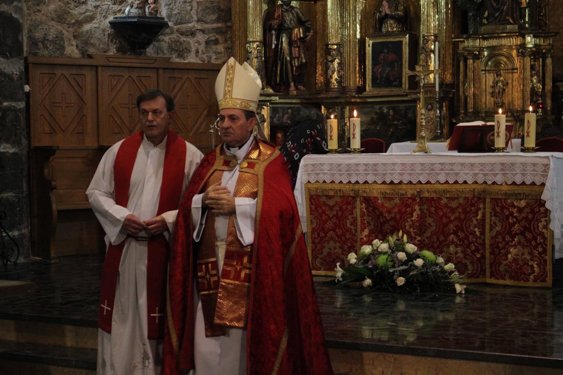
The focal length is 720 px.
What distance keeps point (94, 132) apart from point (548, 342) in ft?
18.8

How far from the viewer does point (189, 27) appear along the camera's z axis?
925cm

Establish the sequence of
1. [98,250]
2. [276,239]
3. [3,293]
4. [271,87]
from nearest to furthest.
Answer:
[276,239] → [3,293] → [98,250] → [271,87]

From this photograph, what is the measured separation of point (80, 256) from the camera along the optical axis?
7.65 meters

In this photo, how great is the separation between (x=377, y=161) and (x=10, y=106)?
3935mm

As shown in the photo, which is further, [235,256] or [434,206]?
[434,206]

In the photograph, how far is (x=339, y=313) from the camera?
462 centimetres

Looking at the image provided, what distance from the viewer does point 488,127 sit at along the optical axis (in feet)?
19.2

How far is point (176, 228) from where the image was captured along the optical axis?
3369 mm

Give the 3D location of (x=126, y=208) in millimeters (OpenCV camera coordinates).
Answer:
(-765, 105, 3578)

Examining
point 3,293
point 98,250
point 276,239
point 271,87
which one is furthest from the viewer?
point 271,87

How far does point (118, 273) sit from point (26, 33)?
17.6 feet

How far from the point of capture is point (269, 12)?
9.51 metres

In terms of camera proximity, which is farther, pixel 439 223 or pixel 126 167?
pixel 439 223

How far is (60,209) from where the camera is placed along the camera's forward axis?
7598mm

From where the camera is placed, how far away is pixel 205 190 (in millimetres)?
3396

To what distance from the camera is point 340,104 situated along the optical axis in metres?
9.32

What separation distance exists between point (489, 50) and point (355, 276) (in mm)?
4149

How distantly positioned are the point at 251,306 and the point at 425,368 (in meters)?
1.17

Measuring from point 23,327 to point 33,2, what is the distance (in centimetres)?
468

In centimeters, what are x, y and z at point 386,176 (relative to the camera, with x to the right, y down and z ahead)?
(81, -9, 559)

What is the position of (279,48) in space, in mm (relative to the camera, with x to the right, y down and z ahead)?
(-25, -1798, 9383)

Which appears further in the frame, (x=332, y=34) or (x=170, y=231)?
(x=332, y=34)
